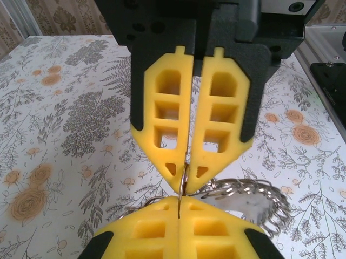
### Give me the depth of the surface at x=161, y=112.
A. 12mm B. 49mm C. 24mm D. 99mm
D

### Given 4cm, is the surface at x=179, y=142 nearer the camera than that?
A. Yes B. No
B

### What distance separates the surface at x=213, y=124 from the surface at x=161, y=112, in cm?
2.5cm

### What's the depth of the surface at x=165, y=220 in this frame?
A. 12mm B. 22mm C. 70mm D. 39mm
C

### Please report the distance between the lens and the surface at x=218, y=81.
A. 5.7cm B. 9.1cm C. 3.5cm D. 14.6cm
B

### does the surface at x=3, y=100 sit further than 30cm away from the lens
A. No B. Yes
B

